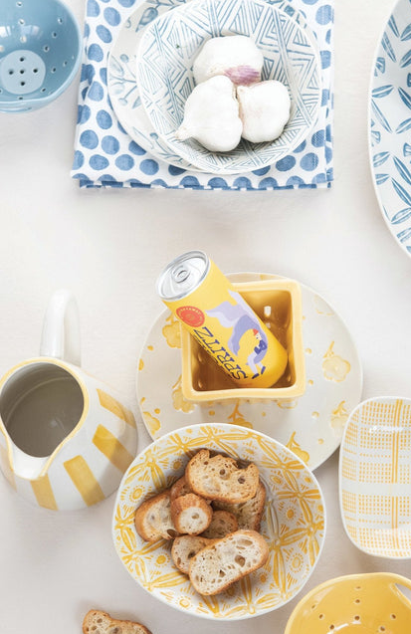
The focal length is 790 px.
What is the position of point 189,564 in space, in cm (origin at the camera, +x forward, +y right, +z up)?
(76, -2, -24)

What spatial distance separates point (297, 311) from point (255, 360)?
64mm

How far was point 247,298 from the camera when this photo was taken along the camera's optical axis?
2.58 feet

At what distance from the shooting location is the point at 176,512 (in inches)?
30.1

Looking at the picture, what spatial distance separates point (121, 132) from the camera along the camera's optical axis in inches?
34.8

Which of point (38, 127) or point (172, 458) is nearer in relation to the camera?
point (172, 458)

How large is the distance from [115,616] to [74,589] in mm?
54

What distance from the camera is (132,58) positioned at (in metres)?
0.88

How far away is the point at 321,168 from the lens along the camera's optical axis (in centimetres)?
87

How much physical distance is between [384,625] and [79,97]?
66 centimetres

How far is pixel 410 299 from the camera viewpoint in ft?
2.90

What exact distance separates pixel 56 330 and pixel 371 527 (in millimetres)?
384

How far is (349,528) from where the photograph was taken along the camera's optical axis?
0.82m

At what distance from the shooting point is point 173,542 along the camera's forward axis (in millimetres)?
782

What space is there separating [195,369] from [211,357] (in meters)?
0.02

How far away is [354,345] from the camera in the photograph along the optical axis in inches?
33.1

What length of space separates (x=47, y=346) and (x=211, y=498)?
22 cm

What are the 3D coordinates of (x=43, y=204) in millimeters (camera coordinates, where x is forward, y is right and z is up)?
(907, -184, 127)

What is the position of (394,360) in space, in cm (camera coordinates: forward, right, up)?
(87, 21, -5)
